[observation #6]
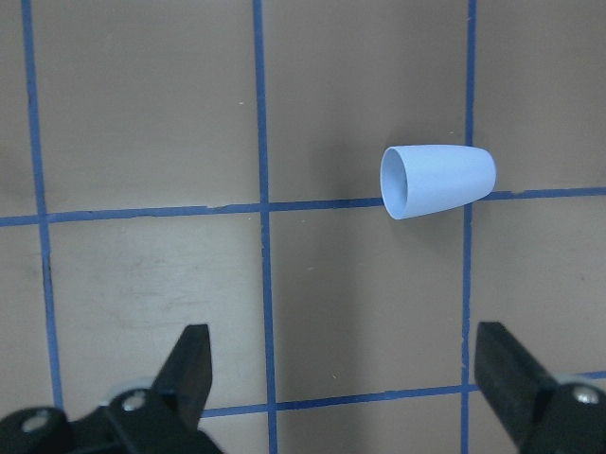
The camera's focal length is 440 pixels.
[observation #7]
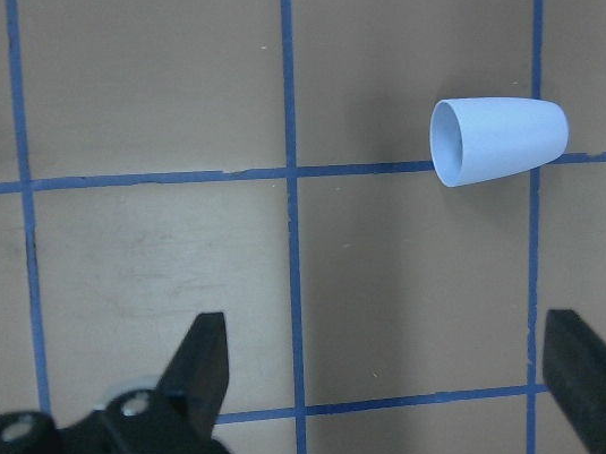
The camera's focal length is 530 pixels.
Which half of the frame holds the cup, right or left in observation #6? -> Right.
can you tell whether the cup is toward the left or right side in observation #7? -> Right.
